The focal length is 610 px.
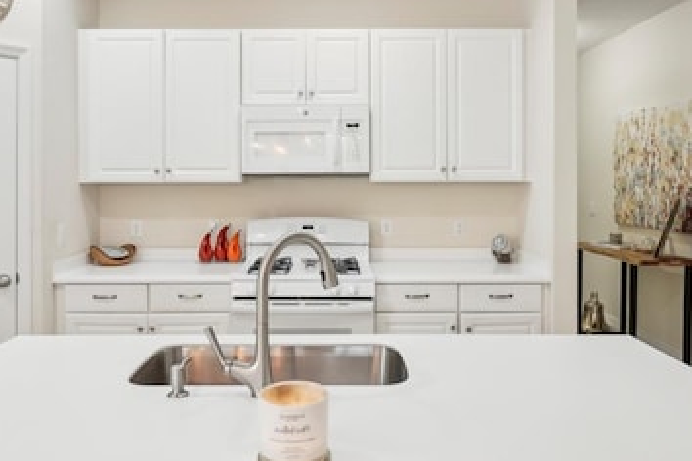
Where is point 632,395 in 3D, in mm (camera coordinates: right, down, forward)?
(628, 360, 1367)

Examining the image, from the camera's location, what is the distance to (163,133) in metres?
3.47

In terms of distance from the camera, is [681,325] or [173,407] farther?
[681,325]

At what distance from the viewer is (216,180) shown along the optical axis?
3.50 meters

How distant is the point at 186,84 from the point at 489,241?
2.09m

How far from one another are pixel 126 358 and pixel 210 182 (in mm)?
2087

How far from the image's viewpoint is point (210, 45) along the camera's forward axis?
11.3 feet

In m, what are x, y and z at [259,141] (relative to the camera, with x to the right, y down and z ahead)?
(-0.50, -0.52, 3.46)

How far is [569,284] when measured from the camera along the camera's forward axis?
3.22 meters

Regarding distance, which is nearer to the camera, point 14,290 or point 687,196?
point 14,290

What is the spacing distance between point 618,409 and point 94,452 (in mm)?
1022

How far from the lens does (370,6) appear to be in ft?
12.3

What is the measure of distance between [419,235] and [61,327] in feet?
6.95

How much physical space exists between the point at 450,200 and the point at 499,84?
78cm

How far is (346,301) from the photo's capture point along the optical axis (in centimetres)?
315

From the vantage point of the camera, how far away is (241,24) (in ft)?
12.3

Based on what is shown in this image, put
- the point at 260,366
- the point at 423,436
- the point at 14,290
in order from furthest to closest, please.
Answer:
the point at 14,290 → the point at 260,366 → the point at 423,436

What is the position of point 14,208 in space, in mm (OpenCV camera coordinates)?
(-1634, -115, 2956)

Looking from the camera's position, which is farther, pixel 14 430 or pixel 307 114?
pixel 307 114

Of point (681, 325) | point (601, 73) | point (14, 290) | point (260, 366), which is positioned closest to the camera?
point (260, 366)

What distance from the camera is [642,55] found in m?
5.01

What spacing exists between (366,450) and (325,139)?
2565mm

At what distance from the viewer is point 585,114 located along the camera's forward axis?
621 cm
